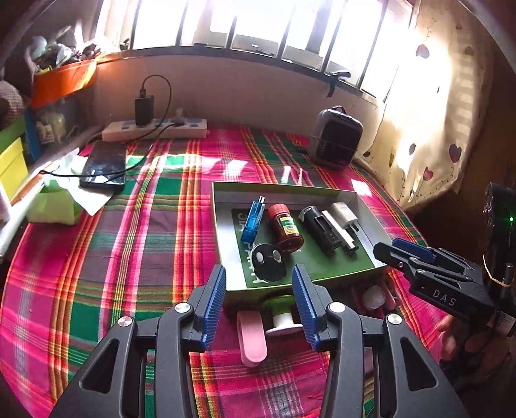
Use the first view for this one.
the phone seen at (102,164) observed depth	0.242 metres
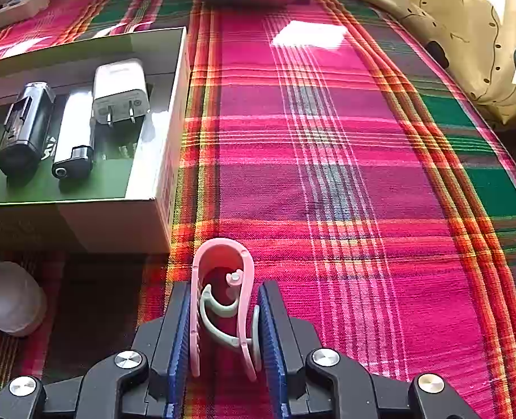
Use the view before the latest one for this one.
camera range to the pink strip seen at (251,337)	0.135 metres
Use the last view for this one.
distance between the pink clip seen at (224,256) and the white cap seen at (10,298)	0.084 metres
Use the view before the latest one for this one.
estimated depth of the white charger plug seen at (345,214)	0.281 metres
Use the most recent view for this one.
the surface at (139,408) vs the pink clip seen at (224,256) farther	the pink clip seen at (224,256)
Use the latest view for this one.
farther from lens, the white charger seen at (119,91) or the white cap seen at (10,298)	the white charger
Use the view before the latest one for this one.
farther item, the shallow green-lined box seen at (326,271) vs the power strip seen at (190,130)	the power strip
